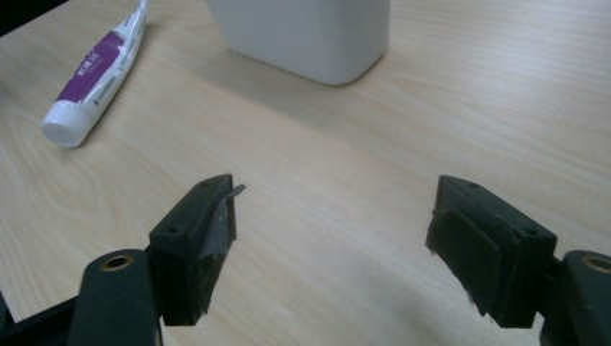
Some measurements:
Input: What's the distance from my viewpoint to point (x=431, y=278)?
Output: 14 centimeters
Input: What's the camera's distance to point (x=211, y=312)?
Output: 15 centimeters
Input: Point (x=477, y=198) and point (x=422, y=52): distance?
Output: 18 centimeters
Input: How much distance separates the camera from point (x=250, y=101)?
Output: 23 centimeters
